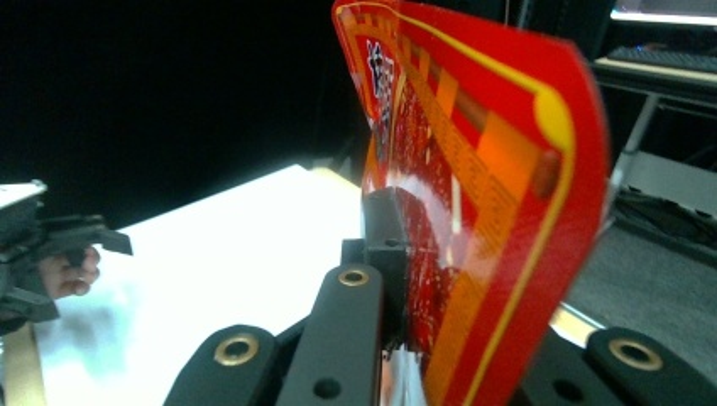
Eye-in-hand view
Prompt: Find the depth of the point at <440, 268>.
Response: Roughly 6.8 cm.

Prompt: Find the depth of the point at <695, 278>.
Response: Roughly 140.7 cm.

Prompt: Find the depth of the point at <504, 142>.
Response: Roughly 4.8 cm.

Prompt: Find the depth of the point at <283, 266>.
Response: Roughly 55.9 cm.

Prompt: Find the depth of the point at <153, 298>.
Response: Roughly 50.6 cm.

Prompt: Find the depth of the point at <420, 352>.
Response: Roughly 7.6 cm.

